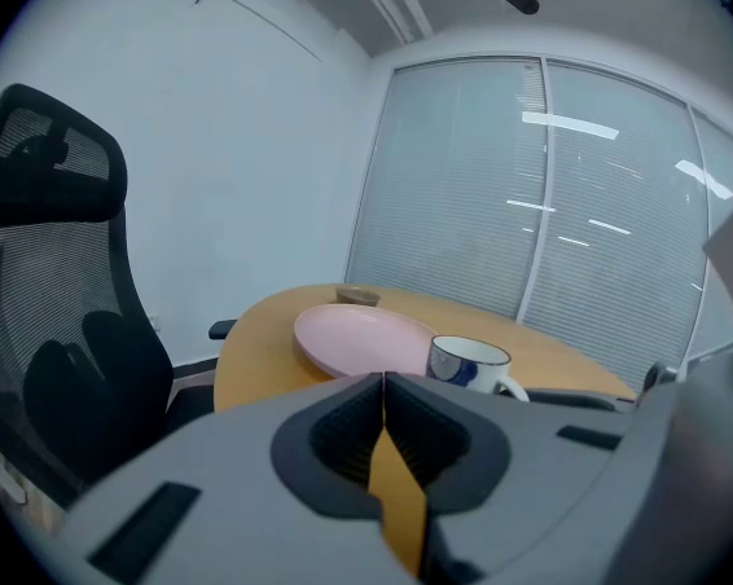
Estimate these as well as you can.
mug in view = yes
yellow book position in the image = not in view
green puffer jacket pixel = not in the image
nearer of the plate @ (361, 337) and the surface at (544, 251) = the plate @ (361, 337)
